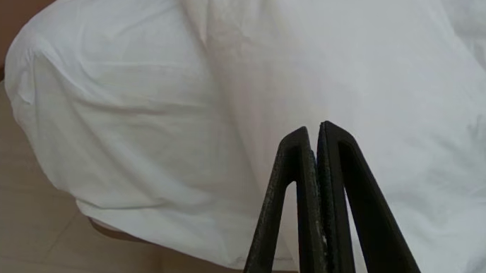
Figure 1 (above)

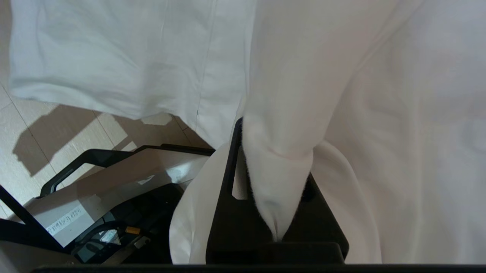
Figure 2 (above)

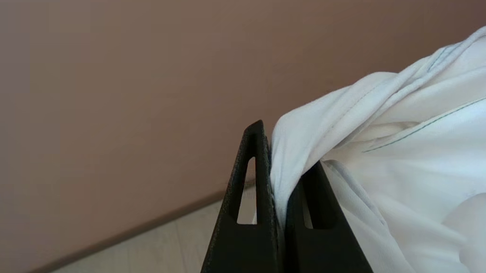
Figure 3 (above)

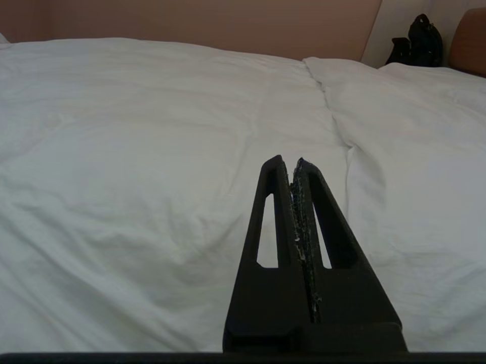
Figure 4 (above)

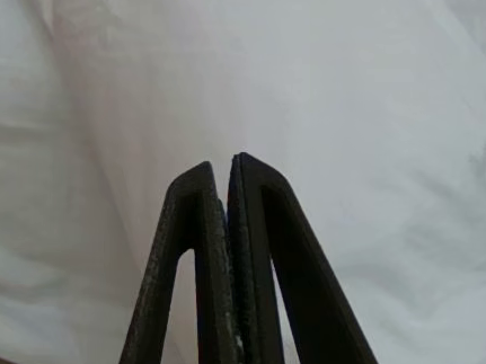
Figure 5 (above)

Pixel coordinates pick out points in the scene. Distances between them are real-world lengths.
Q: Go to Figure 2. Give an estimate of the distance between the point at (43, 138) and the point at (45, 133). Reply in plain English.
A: About 0.020 m, straight-line.
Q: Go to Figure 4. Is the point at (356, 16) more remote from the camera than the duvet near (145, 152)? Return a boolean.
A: True
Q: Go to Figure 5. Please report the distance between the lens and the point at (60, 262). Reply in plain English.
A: That's 0.532 m.
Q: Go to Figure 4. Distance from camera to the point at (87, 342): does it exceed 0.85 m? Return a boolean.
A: False
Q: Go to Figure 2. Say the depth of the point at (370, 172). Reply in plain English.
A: Approximately 0.184 m.
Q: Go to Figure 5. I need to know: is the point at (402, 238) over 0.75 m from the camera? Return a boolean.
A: False
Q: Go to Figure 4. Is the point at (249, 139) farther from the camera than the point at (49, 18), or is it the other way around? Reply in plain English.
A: The point at (49, 18) is the more distant one.
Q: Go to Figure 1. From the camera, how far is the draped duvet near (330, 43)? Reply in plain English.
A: 0.400 m from the camera.
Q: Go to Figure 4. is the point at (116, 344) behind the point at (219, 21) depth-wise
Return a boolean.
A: False
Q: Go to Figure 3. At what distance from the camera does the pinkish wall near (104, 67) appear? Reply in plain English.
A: It's roughly 0.781 m from the lens.
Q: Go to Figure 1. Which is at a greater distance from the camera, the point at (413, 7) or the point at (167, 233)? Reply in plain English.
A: That would be the point at (167, 233).
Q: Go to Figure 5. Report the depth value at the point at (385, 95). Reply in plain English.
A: About 0.410 m from the camera.
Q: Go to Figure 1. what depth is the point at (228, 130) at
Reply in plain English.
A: Somewhere near 0.492 m.
